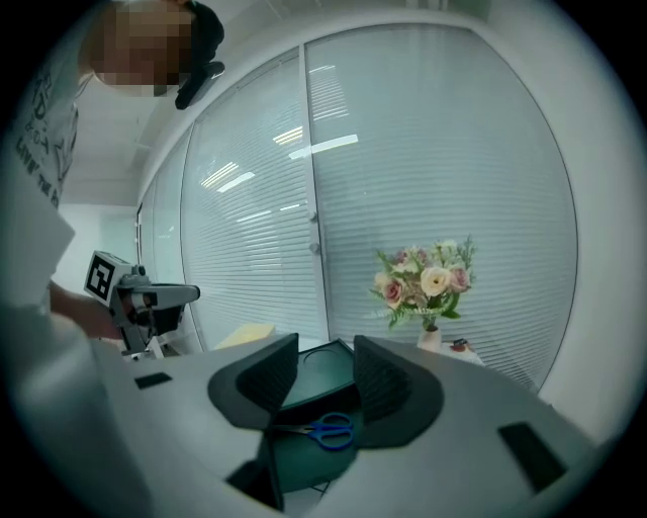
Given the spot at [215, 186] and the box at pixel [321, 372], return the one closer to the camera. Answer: the box at pixel [321, 372]
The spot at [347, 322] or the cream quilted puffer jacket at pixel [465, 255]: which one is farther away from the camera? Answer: no cream quilted puffer jacket visible
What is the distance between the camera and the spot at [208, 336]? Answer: about 842 mm
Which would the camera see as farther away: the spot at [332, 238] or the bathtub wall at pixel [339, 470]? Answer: not in view
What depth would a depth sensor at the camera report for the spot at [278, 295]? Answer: about 604 mm
